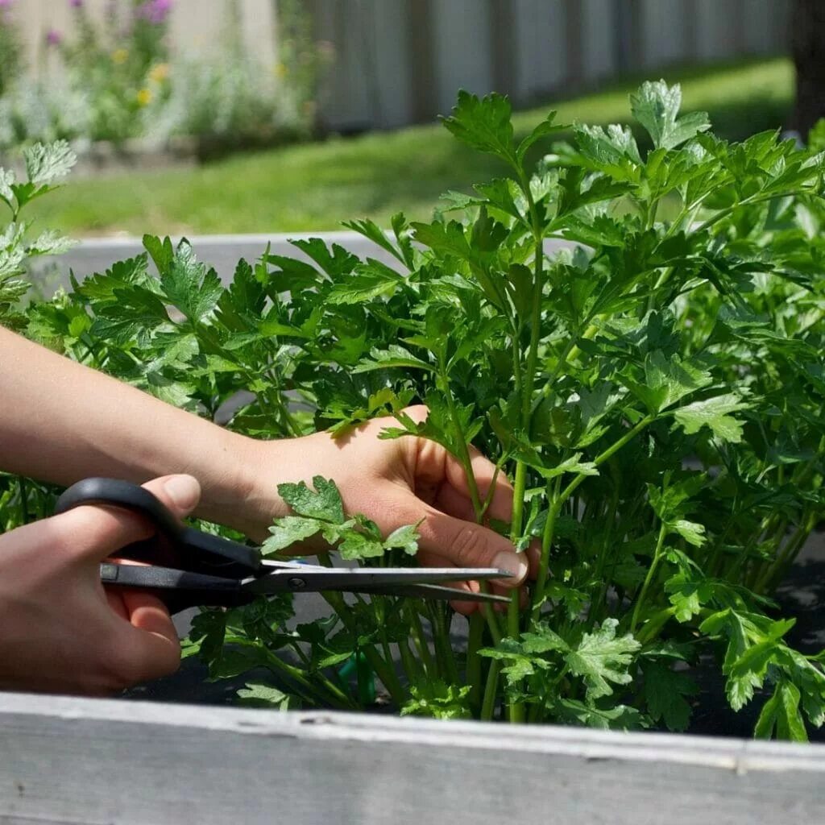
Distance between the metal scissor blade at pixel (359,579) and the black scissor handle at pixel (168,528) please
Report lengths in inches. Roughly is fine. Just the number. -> 3
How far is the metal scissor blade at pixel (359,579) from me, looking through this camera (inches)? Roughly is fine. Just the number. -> 31
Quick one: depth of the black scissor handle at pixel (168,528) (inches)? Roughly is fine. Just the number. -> 31
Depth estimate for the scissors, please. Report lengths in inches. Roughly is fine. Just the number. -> 31
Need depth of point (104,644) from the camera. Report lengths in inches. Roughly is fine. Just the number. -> 30
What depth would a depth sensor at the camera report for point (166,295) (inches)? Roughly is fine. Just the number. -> 32
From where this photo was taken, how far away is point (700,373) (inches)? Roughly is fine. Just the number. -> 30
